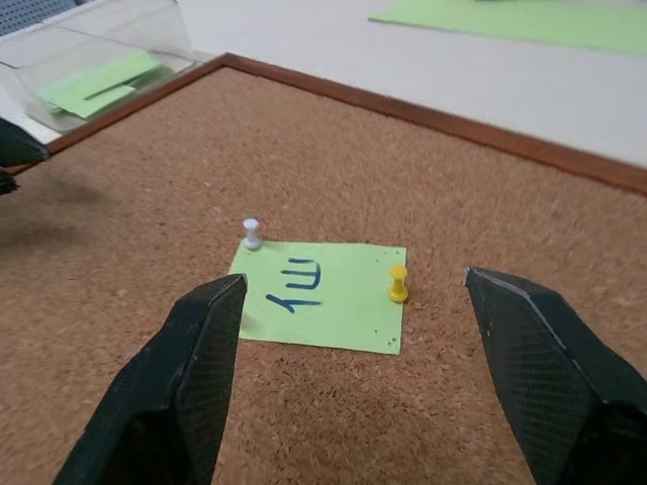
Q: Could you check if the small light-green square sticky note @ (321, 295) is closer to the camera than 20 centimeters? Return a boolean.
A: True
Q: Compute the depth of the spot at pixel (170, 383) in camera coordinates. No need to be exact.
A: 6 centimeters.
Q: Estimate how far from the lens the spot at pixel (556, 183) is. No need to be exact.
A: 19 centimeters.
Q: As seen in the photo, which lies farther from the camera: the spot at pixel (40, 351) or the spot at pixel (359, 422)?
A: The spot at pixel (40, 351).
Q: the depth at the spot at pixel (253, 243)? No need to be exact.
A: 18 centimeters.
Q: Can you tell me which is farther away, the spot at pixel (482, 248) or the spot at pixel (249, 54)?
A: The spot at pixel (249, 54).
